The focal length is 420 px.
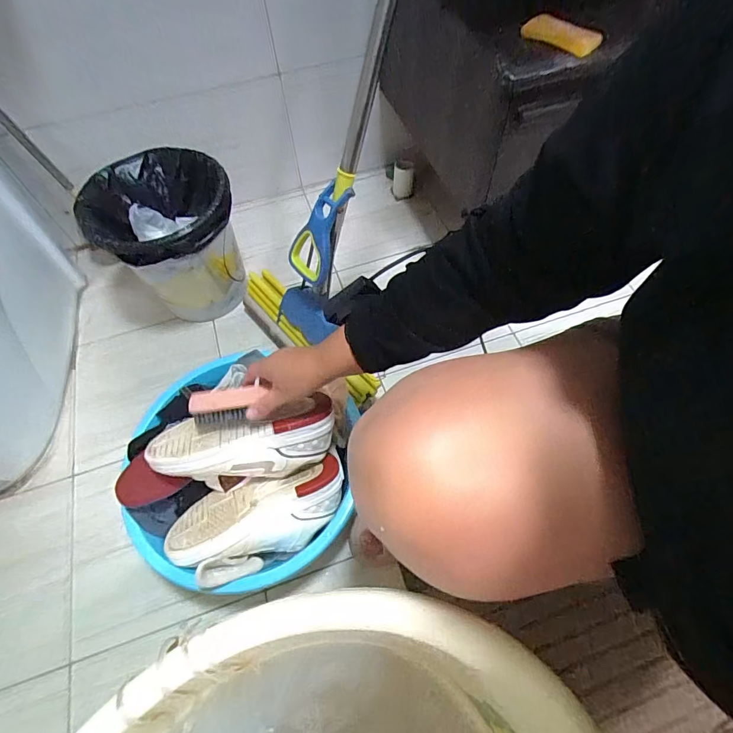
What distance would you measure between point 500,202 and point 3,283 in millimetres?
864

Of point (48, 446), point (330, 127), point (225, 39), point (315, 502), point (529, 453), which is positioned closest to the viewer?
point (529, 453)

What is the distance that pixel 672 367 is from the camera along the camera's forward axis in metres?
0.32

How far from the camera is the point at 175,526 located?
0.59 meters

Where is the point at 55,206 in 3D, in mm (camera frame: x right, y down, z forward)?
(-700, -361, 944)

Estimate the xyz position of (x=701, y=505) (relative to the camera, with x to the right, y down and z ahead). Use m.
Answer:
(0.250, 0.104, 0.313)

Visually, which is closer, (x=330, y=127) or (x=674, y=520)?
(x=674, y=520)

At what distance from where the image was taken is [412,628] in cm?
32.8

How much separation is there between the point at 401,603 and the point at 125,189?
2.774 ft

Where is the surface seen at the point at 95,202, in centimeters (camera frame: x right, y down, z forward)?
(-48.9, -29.6, 75.6)

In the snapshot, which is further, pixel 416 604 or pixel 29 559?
pixel 29 559

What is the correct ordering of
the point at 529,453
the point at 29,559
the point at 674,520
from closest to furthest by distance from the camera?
the point at 529,453, the point at 674,520, the point at 29,559

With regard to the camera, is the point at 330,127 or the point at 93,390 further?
the point at 330,127

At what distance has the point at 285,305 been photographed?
0.81 m

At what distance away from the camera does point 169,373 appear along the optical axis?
863 millimetres

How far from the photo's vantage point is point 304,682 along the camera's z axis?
440 mm

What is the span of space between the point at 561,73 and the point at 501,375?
0.49 metres

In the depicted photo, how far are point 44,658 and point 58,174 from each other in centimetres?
86.9

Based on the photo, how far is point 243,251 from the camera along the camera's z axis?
1.01m

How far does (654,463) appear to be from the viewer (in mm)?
330

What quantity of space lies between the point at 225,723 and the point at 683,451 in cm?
49.7

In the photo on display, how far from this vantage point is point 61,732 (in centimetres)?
57.6

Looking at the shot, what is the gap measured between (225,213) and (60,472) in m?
0.56
